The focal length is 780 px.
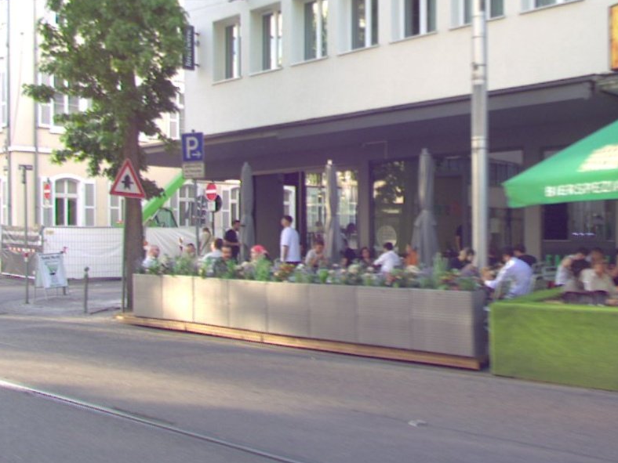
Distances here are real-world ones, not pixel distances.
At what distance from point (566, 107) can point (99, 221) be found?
2475cm

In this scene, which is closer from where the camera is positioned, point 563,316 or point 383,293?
point 563,316

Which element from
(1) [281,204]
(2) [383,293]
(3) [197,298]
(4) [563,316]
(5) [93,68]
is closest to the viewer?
(4) [563,316]

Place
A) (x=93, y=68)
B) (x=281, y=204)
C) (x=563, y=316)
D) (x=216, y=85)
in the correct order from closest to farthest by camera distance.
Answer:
(x=563, y=316)
(x=93, y=68)
(x=216, y=85)
(x=281, y=204)

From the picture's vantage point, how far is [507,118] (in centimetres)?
1355

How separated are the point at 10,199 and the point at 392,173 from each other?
1887cm

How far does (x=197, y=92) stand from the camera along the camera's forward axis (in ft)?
73.0

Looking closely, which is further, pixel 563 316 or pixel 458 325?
pixel 458 325

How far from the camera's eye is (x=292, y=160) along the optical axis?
1950 cm

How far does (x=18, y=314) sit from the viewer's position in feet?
59.0

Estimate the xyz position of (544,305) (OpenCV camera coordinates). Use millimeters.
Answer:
(2625, 801, 8475)

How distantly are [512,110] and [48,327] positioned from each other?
9.35 m

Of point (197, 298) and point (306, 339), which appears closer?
point (306, 339)

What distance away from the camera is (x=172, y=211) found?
35.8 m

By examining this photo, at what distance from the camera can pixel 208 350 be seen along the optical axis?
11.7m

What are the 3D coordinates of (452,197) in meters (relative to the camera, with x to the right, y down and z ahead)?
(3.69, -0.84, 19.71)

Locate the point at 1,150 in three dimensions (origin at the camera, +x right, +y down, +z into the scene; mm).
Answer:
(-11920, -3114, 31989)

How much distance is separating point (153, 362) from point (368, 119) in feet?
20.2

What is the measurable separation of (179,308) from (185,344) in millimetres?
1045

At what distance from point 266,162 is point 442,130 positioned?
20.9 feet

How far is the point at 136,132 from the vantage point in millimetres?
16391

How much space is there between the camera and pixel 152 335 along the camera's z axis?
13.7m

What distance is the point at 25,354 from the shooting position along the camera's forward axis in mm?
11234
